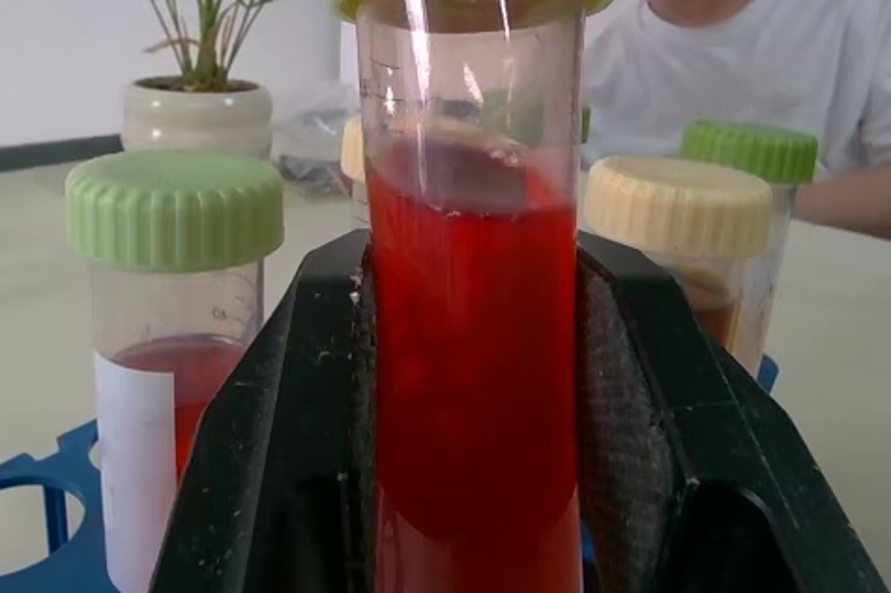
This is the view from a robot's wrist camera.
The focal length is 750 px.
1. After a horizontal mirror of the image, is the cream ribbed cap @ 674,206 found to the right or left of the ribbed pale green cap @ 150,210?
Left
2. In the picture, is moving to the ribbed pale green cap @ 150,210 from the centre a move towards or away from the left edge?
Towards
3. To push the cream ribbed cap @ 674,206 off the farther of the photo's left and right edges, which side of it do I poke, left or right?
Right
